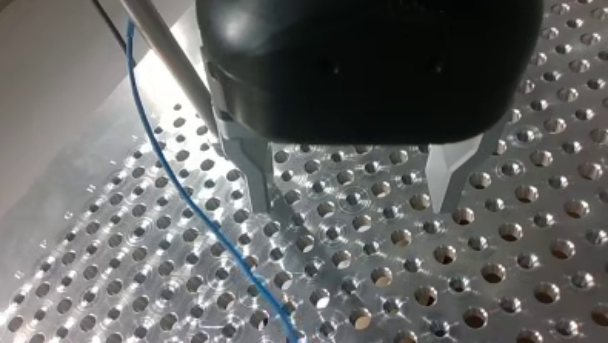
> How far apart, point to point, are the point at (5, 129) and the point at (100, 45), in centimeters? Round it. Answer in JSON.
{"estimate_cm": 43}
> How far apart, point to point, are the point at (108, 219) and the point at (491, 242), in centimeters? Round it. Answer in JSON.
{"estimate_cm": 20}
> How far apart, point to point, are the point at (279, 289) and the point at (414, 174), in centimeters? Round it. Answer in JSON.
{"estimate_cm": 8}
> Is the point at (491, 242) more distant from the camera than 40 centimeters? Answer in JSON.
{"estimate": false}
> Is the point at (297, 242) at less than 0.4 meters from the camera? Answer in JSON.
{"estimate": true}
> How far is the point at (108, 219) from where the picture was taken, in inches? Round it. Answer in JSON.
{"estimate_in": 10}
